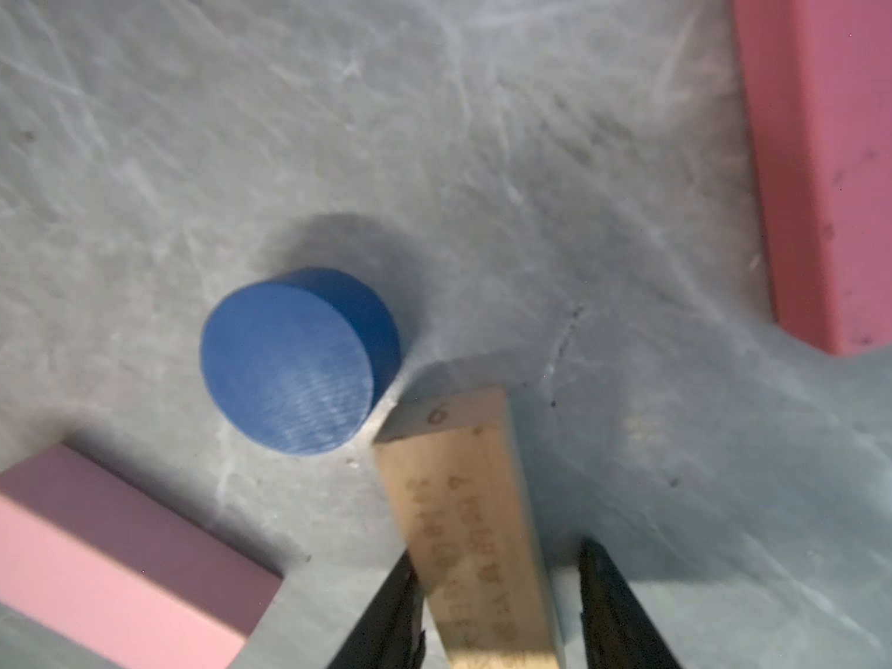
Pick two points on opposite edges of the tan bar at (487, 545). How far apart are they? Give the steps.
True size: about 2.5 cm
Edge pixels: (412, 563), (536, 535)
Size in pixels = sqrt((536 - 412)^2 + (563 - 535)^2) = 127 px
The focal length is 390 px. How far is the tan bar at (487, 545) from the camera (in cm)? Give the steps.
Distance from the camera = focal length * true size / size in pixels = 390 * 2.5 / 127 = 7.7 cm
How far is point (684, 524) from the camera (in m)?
0.09
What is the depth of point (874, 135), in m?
0.05
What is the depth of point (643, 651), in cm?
6.2
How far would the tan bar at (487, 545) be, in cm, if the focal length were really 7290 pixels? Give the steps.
Distance from the camera = focal length * true size / size in pixels = 7290 * 2.5 / 127 = 143.5 cm
